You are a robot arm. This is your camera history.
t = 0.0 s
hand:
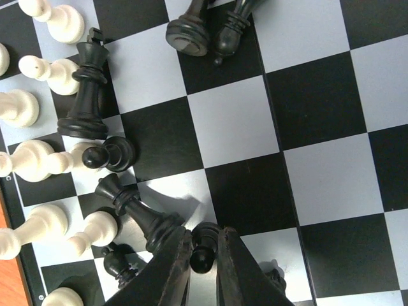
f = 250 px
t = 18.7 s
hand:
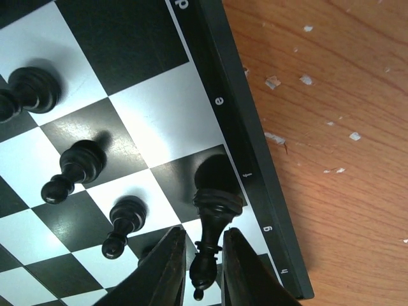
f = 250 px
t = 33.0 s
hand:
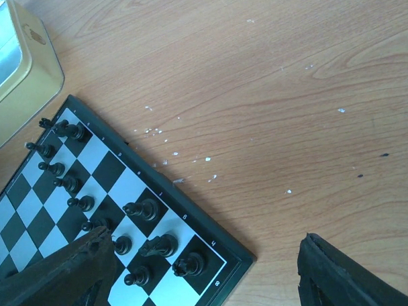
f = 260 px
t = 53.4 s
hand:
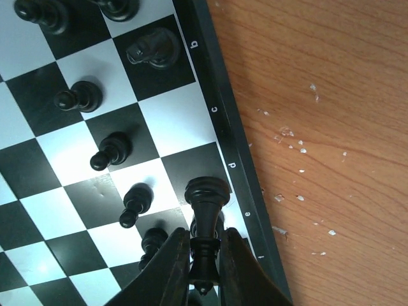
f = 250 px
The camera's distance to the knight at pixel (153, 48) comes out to 9.3 centimeters.
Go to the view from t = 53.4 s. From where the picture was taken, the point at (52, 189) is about 14.8 centimeters away.
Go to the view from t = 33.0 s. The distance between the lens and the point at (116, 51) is 32.8 centimeters.
